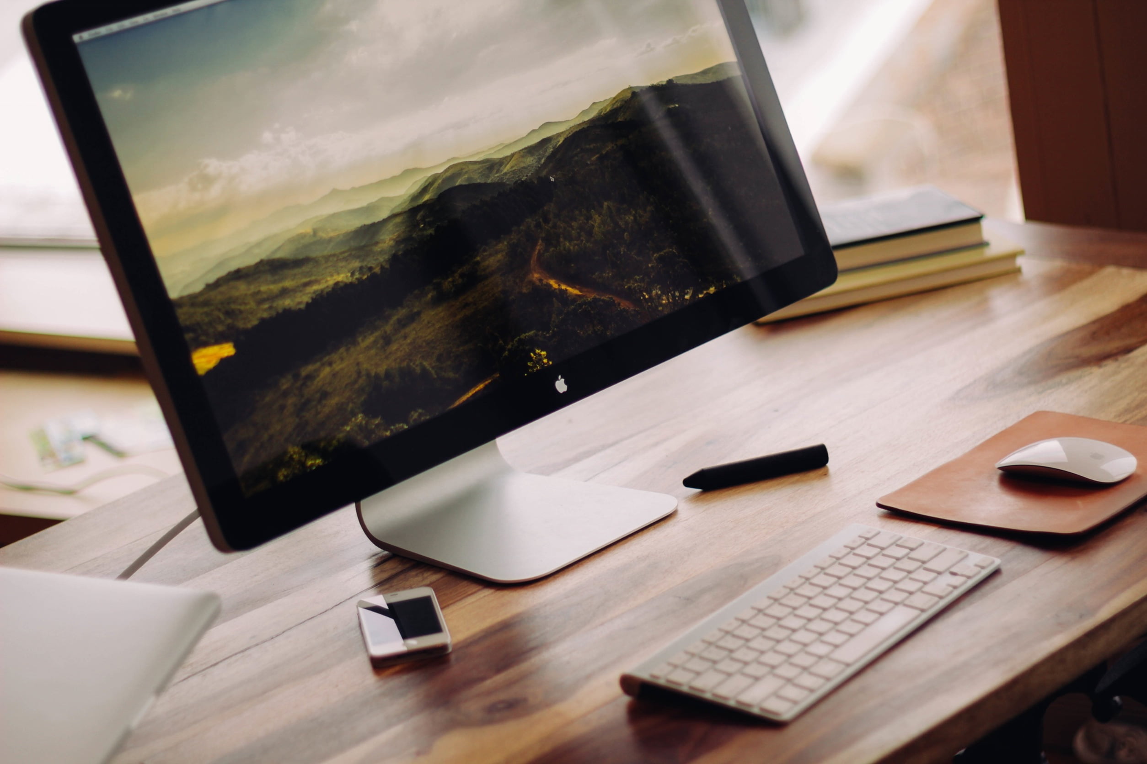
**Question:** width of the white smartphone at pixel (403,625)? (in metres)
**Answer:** approximately 0.056m

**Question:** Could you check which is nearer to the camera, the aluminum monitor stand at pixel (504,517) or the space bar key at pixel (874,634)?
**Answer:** the space bar key

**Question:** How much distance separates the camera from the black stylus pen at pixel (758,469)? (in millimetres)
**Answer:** approximately 1328mm

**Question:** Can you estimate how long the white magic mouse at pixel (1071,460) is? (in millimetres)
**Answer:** approximately 116mm

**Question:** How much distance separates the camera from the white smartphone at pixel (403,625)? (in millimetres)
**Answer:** approximately 1173mm

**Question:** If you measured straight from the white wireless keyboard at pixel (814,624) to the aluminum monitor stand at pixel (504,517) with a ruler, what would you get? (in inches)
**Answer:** approximately 13.8in

